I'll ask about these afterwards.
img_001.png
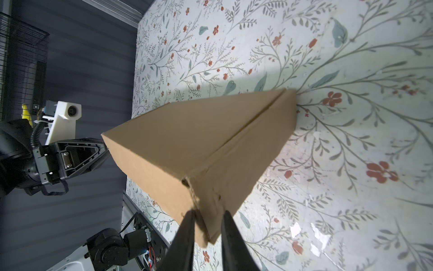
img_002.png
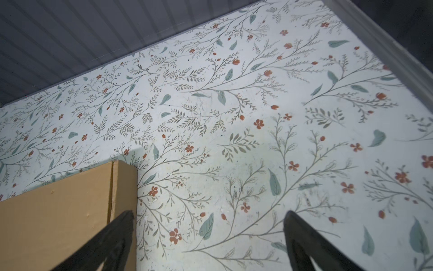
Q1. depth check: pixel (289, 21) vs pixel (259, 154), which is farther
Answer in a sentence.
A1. Between pixel (289, 21) and pixel (259, 154), the object deeper in the scene is pixel (289, 21).

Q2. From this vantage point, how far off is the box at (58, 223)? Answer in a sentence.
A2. Seen from the camera, the box at (58, 223) lies at a depth of 9.0 in.

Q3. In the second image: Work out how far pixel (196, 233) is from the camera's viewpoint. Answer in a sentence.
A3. Judging by eye, pixel (196, 233) is 8.5 in from the camera.

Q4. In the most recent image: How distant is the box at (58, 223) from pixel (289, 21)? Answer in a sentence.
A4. The straight-line distance between pixel (289, 21) and the box at (58, 223) is 21.7 in.

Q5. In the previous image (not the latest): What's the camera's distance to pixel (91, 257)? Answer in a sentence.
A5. Pixel (91, 257) has a depth from the camera of 13.8 in.

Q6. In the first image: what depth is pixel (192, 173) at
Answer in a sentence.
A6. Pixel (192, 173) sits 3.4 in from the camera.

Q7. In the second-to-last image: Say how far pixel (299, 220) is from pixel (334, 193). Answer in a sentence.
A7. Between pixel (299, 220) and pixel (334, 193), the distance is 2.0 in.

